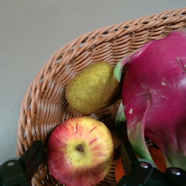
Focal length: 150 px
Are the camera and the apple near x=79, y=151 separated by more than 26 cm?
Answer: no
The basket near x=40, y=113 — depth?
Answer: approximately 15.6 cm
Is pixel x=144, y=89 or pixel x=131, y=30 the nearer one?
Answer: pixel x=144, y=89
